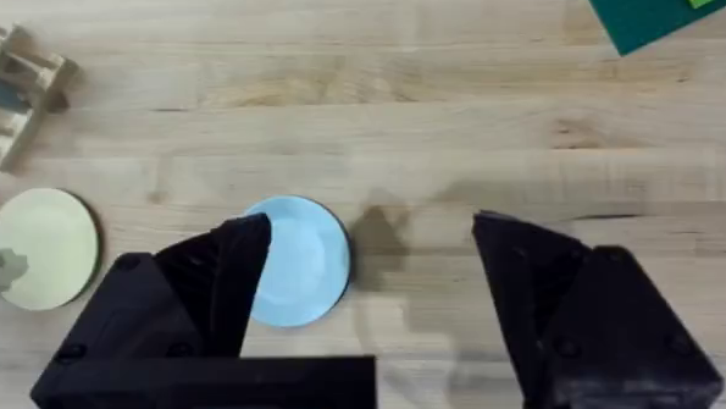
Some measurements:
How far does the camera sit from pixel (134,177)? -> About 42.7 centimeters
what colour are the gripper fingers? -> black
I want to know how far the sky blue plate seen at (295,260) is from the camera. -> About 39.7 centimeters
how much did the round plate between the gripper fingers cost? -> Can't tell its price from a photo.
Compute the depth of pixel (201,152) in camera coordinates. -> About 42.0 centimeters
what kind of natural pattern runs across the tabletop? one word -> woodgrain
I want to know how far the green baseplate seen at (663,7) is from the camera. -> About 37.2 centimeters
